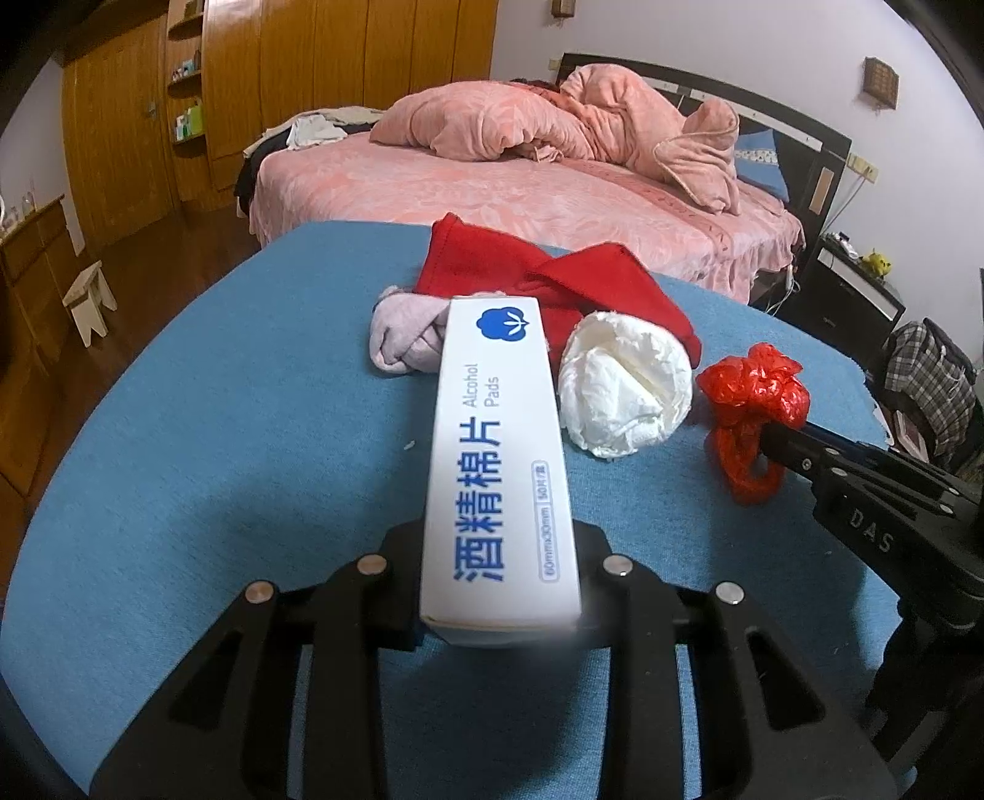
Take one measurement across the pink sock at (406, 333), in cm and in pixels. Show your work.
Real span ≈ 3.8 cm
Edge pixels: (400, 374), (413, 292)
Apparent span = √((413 - 400)² + (374 - 292)²) = 83 px
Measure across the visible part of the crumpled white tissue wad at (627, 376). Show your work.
Real span ≈ 5.9 cm
Edge pixels: (610, 459), (640, 318)
Apparent span = √((640 - 610)² + (459 - 318)²) = 144 px
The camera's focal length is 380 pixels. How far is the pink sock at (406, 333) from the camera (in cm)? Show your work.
Depth = focal length · real span / apparent span = 380 · 3.8 / 83 = 17.4 cm
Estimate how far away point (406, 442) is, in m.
0.15
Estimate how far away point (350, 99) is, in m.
1.95
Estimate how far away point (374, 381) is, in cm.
17.6
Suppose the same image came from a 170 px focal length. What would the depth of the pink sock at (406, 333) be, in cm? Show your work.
Depth = focal length · real span / apparent span = 170 · 3.8 / 83 = 7.8 cm
